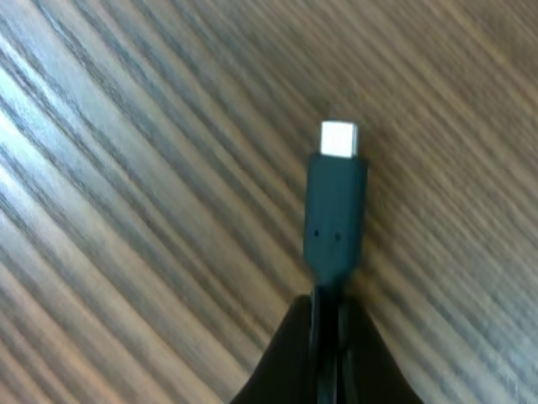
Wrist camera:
gripper aperture needed for the charger connector (cm)?
1.2 cm
How long is the charger connector please?
[A] 3.5 cm
[B] 1.8 cm
[C] 6.8 cm
[D] 0.9 cm
A
What depth does the camera see the charger connector at?
[A] 19.5 cm
[B] 4.1 cm
[C] 1.9 cm
[D] 9.0 cm
D
